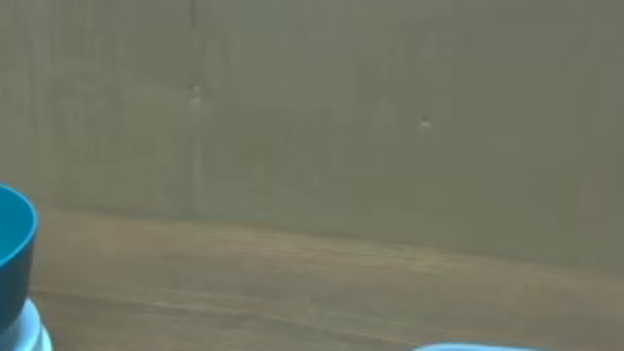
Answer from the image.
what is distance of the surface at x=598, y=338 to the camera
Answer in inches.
Roughly 19.9 inches from the viewpoint.
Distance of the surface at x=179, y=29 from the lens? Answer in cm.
Roughly 59.3 centimeters from the viewpoint.
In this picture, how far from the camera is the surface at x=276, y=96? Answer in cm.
Maybe 60.1 centimeters.
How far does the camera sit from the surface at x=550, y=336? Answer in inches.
It's about 19.8 inches away.
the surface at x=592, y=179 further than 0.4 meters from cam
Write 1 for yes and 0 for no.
1
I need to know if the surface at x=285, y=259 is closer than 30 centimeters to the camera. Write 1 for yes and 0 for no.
0
